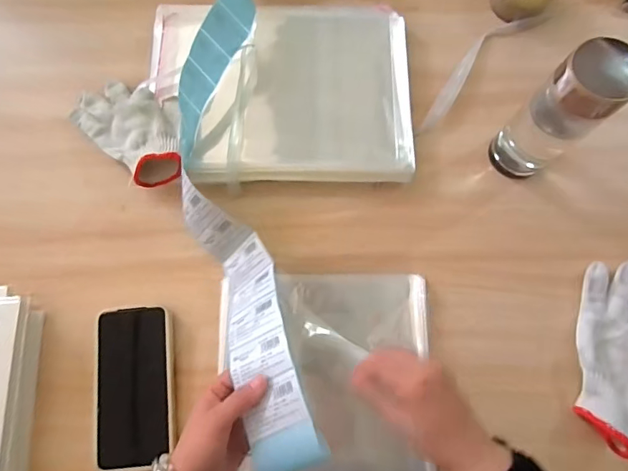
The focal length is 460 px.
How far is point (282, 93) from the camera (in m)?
0.572
